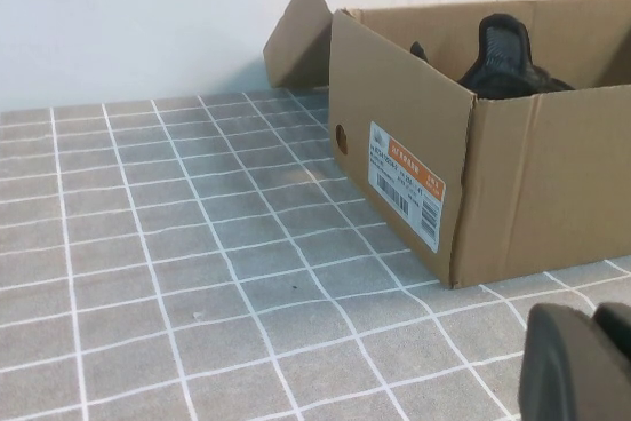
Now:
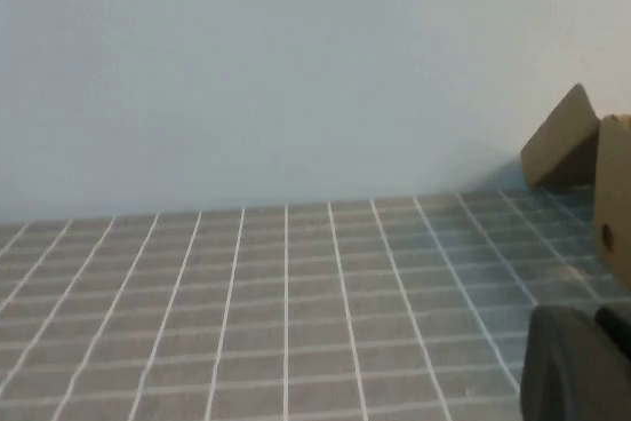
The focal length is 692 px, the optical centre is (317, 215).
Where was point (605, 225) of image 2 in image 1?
[338, 126]
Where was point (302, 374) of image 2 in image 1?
[3, 321]
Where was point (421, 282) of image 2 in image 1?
[154, 196]
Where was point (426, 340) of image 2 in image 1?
[156, 262]
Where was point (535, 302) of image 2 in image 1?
[272, 211]
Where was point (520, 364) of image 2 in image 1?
[254, 278]
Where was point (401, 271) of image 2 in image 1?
[133, 186]
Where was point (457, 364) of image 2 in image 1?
[188, 286]
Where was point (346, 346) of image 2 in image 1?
[62, 279]
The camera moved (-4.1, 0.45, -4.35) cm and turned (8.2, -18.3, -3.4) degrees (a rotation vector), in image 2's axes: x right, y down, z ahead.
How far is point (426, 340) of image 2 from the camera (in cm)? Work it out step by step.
In image 1: (156, 262)
Lens distortion: small
Without the rotation = (156, 262) rotated by (-8.2, 18.3, 3.4) degrees = (374, 359)
Parallax in x = 374 − 426 = -52 px
Pixels from centre = 374 − 317 = 57 px
Depth = (focal length × move right − pixels from centre × move ahead) / parallax = (692 × (-4.1) − 57 × (-4.35)) / (-52) = (-2837.2 − (-247.95)) / (-52) = -2589.25 / (-52) = 49.8 cm
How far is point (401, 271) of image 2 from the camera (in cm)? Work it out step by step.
In image 1: (133, 186)
Lens distortion: small
Without the rotation = (133, 186) rotated by (-8.2, 18.3, 3.4) degrees = (357, 281)
Parallax in x = 357 − 401 = -44 px
Pixels from centre = 357 − 317 = 40 px
Depth = (focal length × move right − pixels from centre × move ahead) / parallax = (692 × (-4.1) − 40 × (-4.35)) / (-44) = (-2837.2 − (-174)) / (-44) = -2663.2 / (-44) = 60.5 cm
